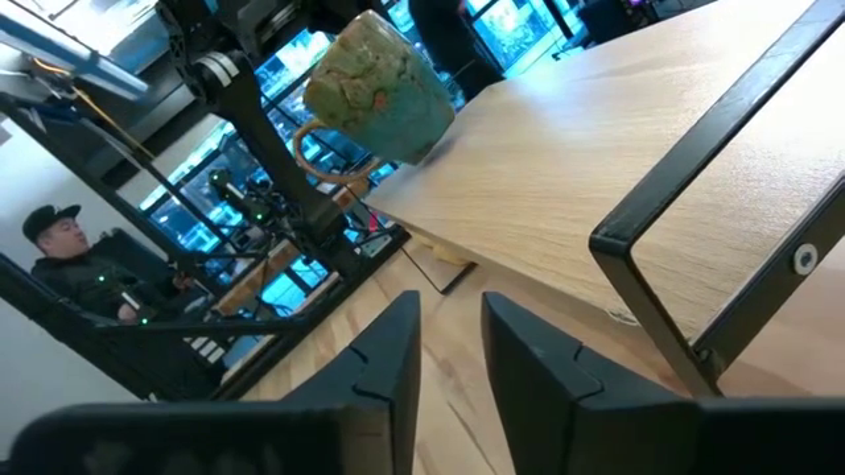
Query: Give the up/down error between the gripper's forward axis and the black frame rail at 700,362, measured in the wrist camera view. (Unit: cm)
Result: 0.3 cm down
Query: How far should the hand move laterally to line up with the black frame rail at 700,362, in cm?
Result: 5.1 cm right
